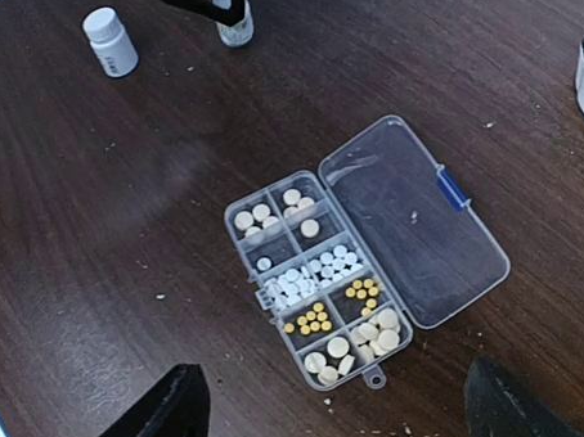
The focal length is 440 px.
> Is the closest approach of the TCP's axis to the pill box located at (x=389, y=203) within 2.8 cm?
No.
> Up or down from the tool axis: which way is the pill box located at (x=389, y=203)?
It's down.
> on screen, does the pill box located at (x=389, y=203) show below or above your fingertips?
The pill box located at (x=389, y=203) appears above the fingertips in the frame.
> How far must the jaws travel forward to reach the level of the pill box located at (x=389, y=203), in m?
About 0.190 m along the axis.
